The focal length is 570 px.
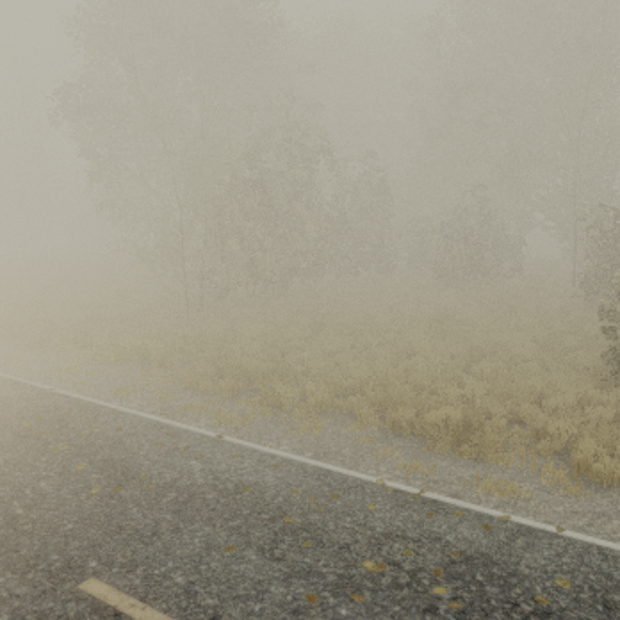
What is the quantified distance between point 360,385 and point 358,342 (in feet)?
12.2

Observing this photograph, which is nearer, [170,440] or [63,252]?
[170,440]

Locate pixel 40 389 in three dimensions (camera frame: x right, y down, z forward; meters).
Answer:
(-5.66, 1.71, 12.93)

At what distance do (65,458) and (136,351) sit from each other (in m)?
7.39

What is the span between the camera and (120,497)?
25.8ft

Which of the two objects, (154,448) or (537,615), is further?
(154,448)

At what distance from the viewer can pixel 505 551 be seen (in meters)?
6.22

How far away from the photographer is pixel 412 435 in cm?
1004

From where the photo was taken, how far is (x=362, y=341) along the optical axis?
52.3ft

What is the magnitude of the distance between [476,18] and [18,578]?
30.8 m

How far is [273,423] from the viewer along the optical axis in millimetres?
10911

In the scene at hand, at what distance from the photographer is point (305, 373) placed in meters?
14.0

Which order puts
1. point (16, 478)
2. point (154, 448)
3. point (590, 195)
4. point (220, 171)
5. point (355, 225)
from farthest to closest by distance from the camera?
1. point (355, 225)
2. point (590, 195)
3. point (220, 171)
4. point (154, 448)
5. point (16, 478)

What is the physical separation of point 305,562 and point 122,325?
1311cm

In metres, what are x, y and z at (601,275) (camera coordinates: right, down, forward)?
(10.93, -1.31, 20.20)

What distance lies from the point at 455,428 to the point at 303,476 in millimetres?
2867

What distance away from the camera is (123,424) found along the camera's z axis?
10.6 metres

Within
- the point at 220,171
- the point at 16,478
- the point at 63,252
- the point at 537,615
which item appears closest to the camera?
the point at 537,615

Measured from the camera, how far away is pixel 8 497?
26.3 feet

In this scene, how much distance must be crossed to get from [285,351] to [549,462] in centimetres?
857

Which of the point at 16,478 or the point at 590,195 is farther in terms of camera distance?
the point at 590,195
